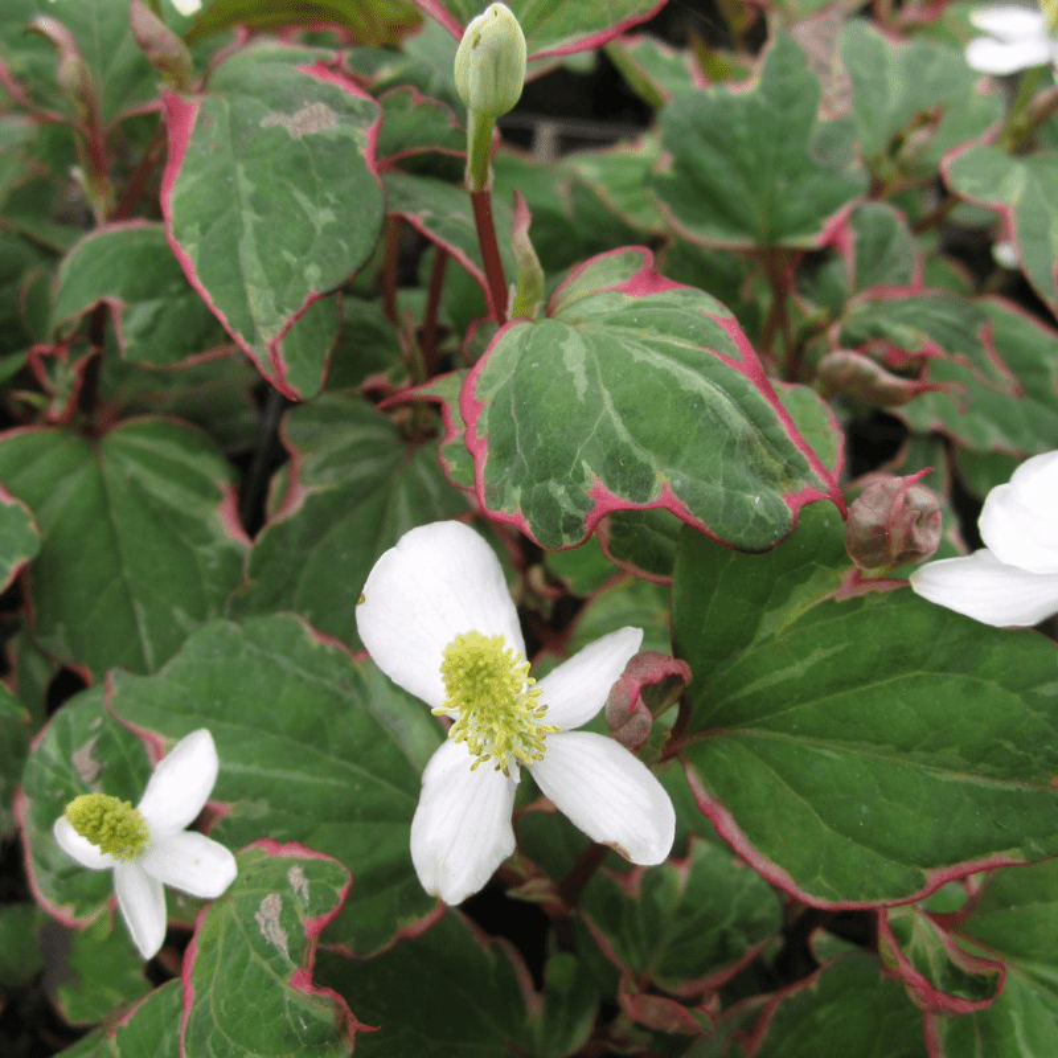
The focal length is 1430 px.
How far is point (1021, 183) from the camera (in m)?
0.206
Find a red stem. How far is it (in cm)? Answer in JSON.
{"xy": [489, 253], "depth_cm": 15.5}
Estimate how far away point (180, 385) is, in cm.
21.2
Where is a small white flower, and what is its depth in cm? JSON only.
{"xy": [500, 713], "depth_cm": 12.8}
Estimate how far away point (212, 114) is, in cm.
15.7
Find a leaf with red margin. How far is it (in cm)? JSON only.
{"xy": [616, 425], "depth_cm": 13.1}
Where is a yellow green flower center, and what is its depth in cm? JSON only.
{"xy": [492, 701], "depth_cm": 12.7}
